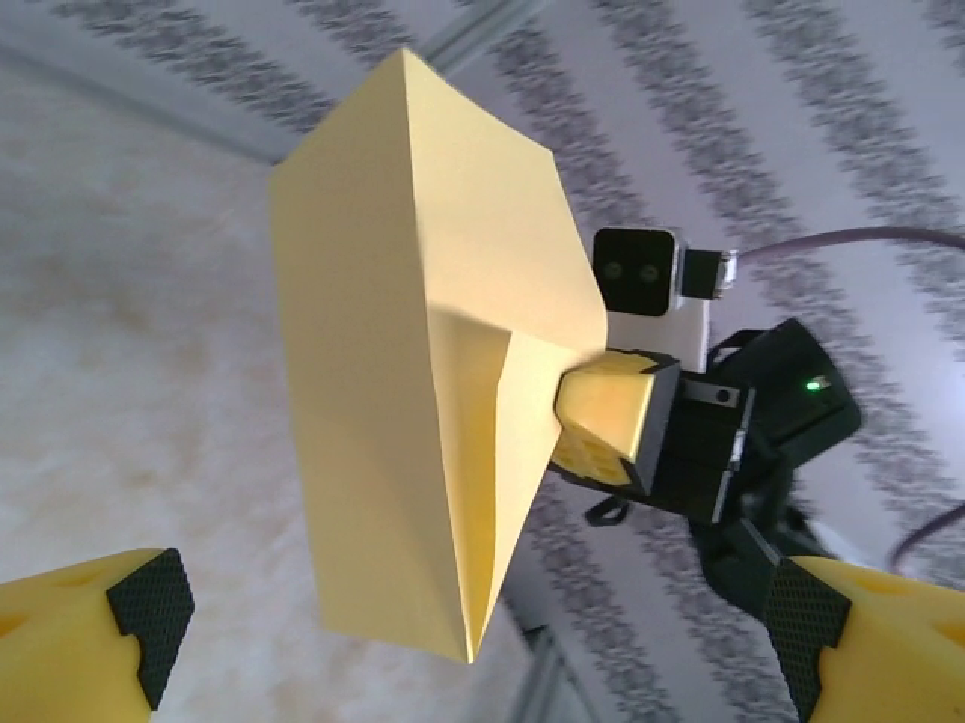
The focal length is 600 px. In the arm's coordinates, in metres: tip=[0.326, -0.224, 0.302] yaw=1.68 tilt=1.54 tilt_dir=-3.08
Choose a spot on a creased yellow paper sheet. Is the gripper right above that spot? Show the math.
Creased yellow paper sheet: at (441, 300)
Going straight down, the gripper lands: left of the image
Offset right in the image ≈ -0.013 m (measured in the arm's xy plane; from this camera angle, the point appears right of the landing spot)
Offset up in the image ≈ 0.097 m
Image right, in the arm's axes = (cos(yaw), sin(yaw)) = (cos(1.68), sin(1.68)) = (-0.109, 0.994)
Image up, in the arm's axes = (-sin(yaw), cos(yaw)) = (-0.994, -0.109)
Move = offset right * image right + offset up * image up = -0.013 * (-0.109, 0.994) + 0.097 * (-0.994, -0.109) = (-0.095, -0.023) m
Target = tip + move = (0.326, -0.224) + (-0.095, -0.023) = (0.231, -0.247) m
Distance to move = sqrt((-0.095)^2 + (-0.023)^2) = 0.098 m
Lined up (within 0.02 m)? 0.098 >= 0.02, so no
